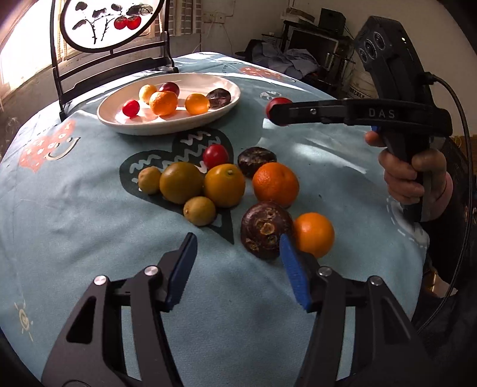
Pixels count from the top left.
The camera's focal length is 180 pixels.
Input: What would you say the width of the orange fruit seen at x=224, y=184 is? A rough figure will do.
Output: I'd estimate 0.04 meters.
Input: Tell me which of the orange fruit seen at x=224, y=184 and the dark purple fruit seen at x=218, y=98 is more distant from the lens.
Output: That's the dark purple fruit.
